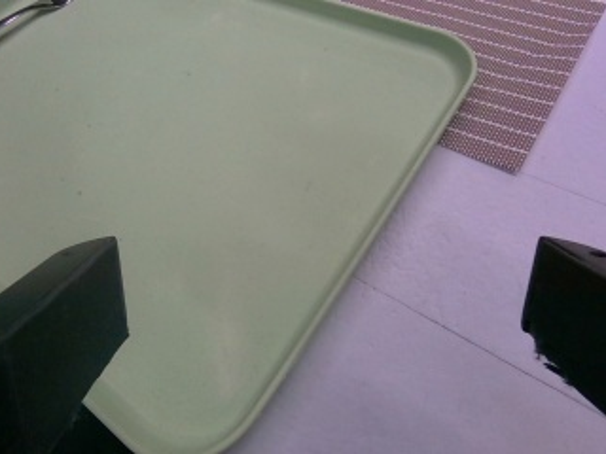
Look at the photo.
Q1. Need the closer of the spot at pixel <239, 50> and the spot at pixel <50, 316> to the camera.
A1. spot at pixel <50, 316>

Q2. Tell me whether the spot at pixel <288, 197> is closer to the camera than the spot at pixel <120, 34>. Answer yes or no.
A2. Yes

Q3. Which one is farther, camera-wise: the spot at pixel <455, 192> or the spot at pixel <307, 69>?
A3. spot at pixel <307, 69>

Q4. Is the gap between the camera and the spot at pixel <25, 44> smaller than 70cm? Answer yes or no.
A4. Yes

Q5. Q: distance between the spot at pixel <25, 44> and the spot at pixel <307, 69> in cm?
A5. 23.1

Q6. How far is the spot at pixel <50, 316> located from the spot at pixel <455, 192> in cm?
A6. 18.8

